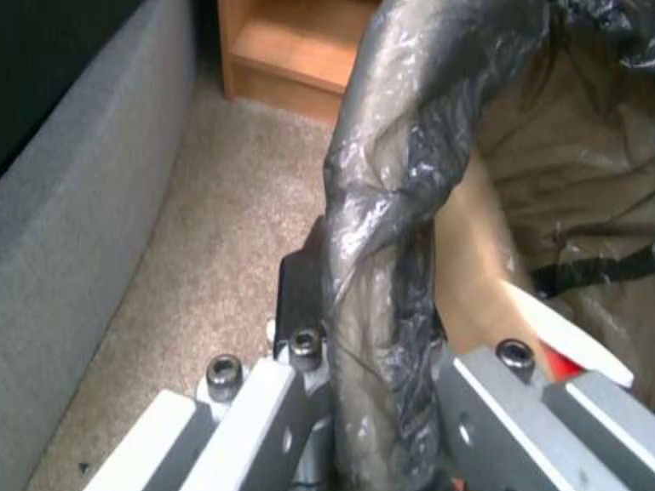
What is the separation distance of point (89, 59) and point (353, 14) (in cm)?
43.7

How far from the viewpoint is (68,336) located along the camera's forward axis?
375 mm

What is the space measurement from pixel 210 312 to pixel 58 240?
173 millimetres

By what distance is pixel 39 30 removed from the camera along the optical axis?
28.7cm

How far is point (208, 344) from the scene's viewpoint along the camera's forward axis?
0.451 meters

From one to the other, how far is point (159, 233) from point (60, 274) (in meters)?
0.170

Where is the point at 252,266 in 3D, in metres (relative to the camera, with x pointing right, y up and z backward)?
(-0.091, -0.019, -0.502)

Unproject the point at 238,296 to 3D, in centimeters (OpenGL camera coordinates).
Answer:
(-10.3, -4.4, -48.1)

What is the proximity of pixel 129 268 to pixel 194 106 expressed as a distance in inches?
9.18

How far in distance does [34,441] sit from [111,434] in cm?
6.3

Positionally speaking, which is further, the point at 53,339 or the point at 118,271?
the point at 118,271

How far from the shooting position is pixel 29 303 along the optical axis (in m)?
0.315

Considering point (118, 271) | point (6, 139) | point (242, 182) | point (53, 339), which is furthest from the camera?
point (242, 182)

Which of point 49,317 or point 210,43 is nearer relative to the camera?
point 49,317

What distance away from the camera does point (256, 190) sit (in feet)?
1.835

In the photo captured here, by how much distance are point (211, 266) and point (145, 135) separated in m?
0.135

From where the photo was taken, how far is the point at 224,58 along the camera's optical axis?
60.4 centimetres

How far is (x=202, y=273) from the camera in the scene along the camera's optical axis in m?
0.491

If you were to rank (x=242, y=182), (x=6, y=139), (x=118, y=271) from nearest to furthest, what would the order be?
(x=6, y=139), (x=118, y=271), (x=242, y=182)

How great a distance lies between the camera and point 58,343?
36.2 cm

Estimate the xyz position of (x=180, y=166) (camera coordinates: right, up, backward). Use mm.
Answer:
(-202, 81, -562)

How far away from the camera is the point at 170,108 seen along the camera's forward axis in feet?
1.666

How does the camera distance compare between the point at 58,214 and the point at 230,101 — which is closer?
the point at 58,214
